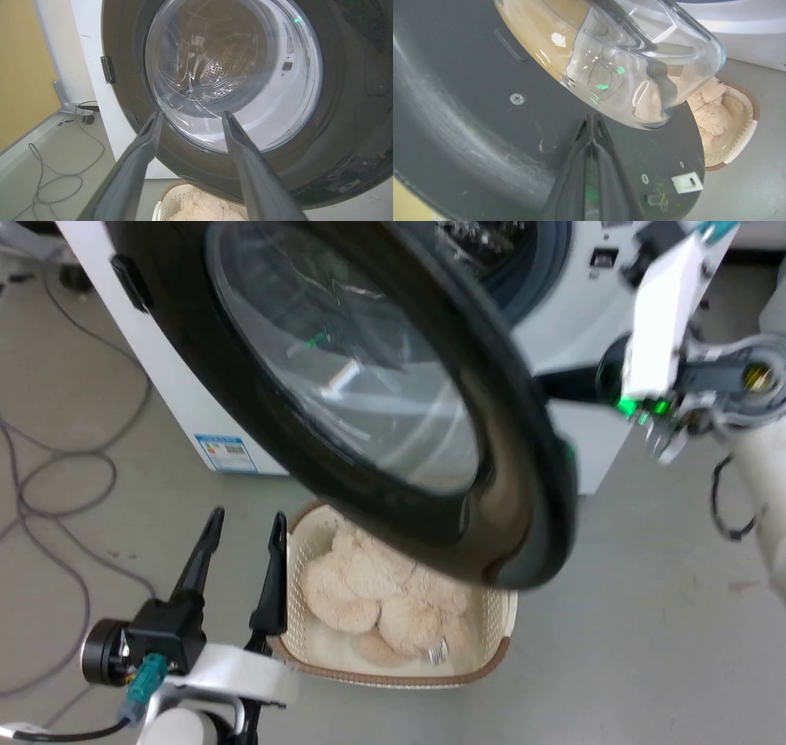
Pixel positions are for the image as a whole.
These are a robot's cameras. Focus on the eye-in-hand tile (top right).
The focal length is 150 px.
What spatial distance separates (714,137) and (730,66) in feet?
0.722

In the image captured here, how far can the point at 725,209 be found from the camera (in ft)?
1.394

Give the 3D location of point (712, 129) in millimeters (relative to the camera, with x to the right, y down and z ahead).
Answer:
(336, 58, 400)

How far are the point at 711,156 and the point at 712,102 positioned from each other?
0.145 metres

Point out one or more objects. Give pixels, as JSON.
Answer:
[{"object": "glass bowl", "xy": [638, 61]}]

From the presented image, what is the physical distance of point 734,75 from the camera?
0.423m

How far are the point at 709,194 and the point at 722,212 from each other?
0.190 feet

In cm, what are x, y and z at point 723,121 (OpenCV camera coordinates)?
(35.5, 3.4, 38.5)

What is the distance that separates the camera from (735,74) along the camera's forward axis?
423 mm

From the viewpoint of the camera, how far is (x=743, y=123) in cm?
34.9

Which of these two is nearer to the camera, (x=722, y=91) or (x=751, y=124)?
(x=751, y=124)

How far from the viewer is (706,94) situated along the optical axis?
38.8 centimetres

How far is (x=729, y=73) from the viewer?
0.433 metres

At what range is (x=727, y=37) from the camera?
33.0 cm

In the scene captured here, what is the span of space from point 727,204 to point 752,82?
1.197 ft

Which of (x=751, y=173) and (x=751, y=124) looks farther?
(x=751, y=173)

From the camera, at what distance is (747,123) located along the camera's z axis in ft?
1.079
